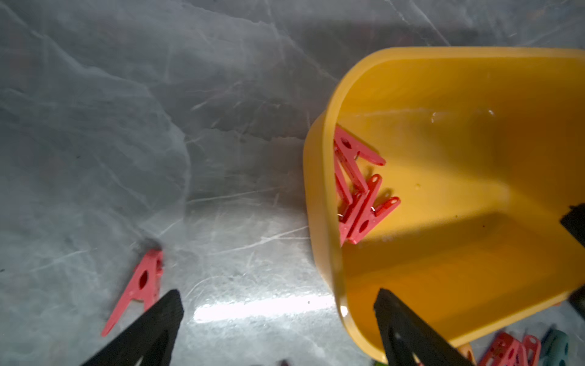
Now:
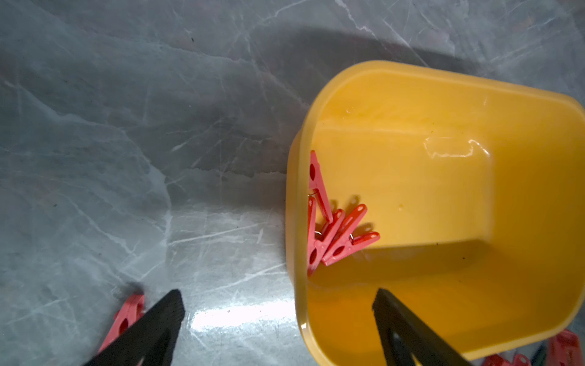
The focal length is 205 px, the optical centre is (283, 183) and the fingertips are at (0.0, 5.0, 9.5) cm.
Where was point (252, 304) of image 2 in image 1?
[268, 267]
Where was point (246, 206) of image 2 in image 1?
[263, 169]
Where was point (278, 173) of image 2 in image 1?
[295, 138]
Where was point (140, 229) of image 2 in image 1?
[159, 185]
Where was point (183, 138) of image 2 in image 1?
[203, 98]
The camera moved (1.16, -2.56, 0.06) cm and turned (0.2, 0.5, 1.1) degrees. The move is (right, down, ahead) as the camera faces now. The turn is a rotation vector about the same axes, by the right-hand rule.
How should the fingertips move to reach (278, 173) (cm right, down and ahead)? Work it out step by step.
In image 1: (295, 138)
Lens distortion: small
Without the rotation = (295, 138) rotated by (-0.2, -0.5, -1.1) degrees = (292, 139)
Disparity in y = 139 − 173 = -34 px
Pixels from centre = 139 − 183 = -44 px
Depth = (focal length × move down − pixels from centre × move ahead) / disparity = (205 × (-2.56) − (-44) × 0.06) / (-34) = (-524.8 − (-2.64)) / (-34) = -522.16 / (-34) = 15.4 cm
Right of the camera = (x − centre x) × depth / focal length = (278 − 283) × 15.4 / 205 = -0.4 cm
Down from the camera = (y − centre y) × depth / focal length = (173 − 183) × 15.4 / 205 = -0.8 cm
Offset = (right, down, depth) − fingertips = (-0.4, -0.8, 15.4) − (0.0, 5.0, 9.5) = (-0.4, -5.8, 5.9) cm
Between the fingers? no
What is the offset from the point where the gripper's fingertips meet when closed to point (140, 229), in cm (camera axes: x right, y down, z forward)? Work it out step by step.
In image 1: (159, 185)
Lens distortion: small, but non-square pixels can throw off triangulation
Depth by eye ≈ 14.0 cm
Right of the camera ≈ -9.8 cm
Down from the camera ≈ 2.9 cm
Offset = (right, down, depth) − fingertips = (-9.8, 2.9, 14.0) − (0.0, 5.0, 9.5) = (-9.8, -2.1, 4.5) cm
Between the fingers? no
